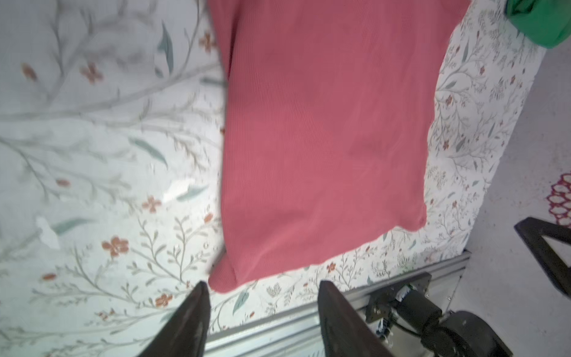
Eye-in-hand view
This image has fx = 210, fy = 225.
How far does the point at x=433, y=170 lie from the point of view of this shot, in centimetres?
around 38.4 centimetres
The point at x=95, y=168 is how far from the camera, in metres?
around 0.146 metres
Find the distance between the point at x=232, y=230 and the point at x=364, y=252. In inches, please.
around 9.4 inches
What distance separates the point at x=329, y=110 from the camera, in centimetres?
around 23.4 centimetres
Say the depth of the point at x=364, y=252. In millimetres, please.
around 355 millimetres
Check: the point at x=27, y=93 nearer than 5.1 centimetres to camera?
no
